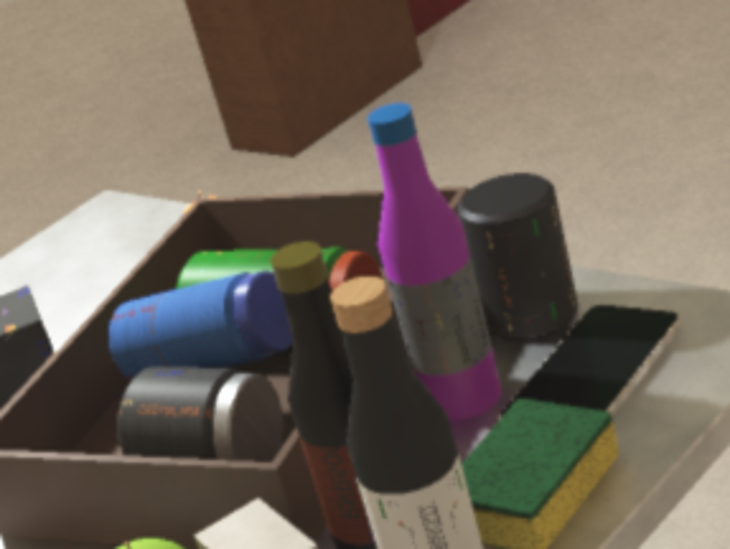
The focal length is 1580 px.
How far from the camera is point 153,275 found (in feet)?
4.377

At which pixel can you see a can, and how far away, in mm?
(520, 255), 1170 mm

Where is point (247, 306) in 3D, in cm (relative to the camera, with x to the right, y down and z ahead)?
(-8.2, 2.2, 110.6)

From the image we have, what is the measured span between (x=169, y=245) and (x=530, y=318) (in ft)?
1.113

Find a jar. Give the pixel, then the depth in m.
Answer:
[202,415], 1.082 m

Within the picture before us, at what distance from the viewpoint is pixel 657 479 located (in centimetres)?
102.2

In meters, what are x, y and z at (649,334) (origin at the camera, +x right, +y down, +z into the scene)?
(0.209, 0.044, 1.161)

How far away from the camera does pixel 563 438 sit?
102.7 cm

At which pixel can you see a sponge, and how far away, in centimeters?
[537, 471], 100.2 centimeters

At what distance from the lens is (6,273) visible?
1.559 m

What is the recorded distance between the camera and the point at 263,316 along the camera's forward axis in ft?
3.662

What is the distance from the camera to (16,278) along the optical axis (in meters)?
1.543

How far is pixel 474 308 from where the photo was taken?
3.640 ft

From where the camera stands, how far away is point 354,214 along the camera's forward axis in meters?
1.347
